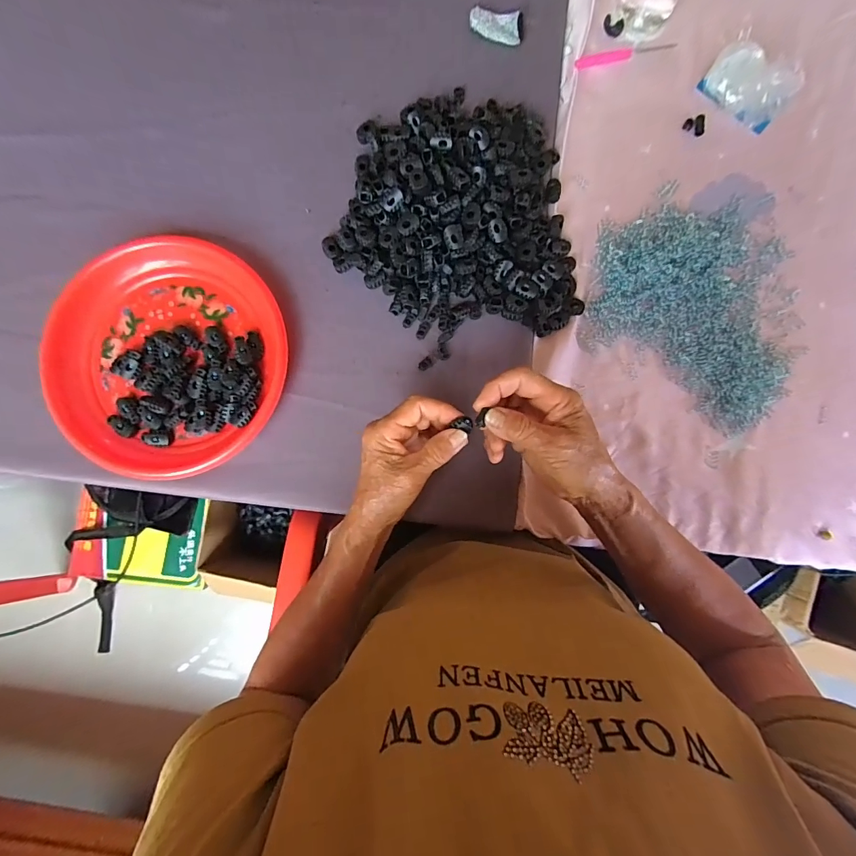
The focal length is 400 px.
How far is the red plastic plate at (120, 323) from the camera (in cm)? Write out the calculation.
Opposite edges: (38, 356), (288, 356)
Real span parallel to the image plane ~ 23.8 cm
Span in the image = 288 - 38 = 250 px
Depth = focal length * real span / span in the image = 400 * 23.8 / 250 = 38.1 cm
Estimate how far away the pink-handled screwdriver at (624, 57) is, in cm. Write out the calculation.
Opposite edges: (574, 65), (676, 44)
Real span parallel to the image plane ~ 11.1 cm
Span in the image = sqrt((676 - 574)**2 + (65 - 44)**2) = 104 px
Depth = focal length * real span / span in the image = 400 * 11.1 / 104 = 42.7 cm
